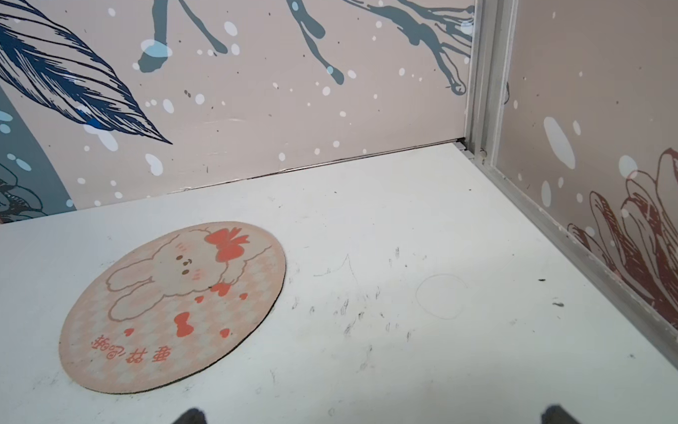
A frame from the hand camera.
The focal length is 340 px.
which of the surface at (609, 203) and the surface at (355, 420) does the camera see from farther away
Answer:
The surface at (609, 203) is more distant.
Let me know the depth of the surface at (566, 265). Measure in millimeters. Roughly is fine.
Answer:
260mm from the camera.
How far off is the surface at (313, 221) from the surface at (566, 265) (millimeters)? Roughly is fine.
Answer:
Roughly 240mm in a straight line.
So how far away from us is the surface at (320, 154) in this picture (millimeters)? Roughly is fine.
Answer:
It's about 499mm away.
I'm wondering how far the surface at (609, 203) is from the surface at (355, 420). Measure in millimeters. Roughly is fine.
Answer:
Approximately 292mm.
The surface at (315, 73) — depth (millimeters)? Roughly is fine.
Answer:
Around 449mm.
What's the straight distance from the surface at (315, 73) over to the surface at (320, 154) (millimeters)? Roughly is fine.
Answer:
About 102mm.
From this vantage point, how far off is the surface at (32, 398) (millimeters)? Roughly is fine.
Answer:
Its depth is about 244mm.
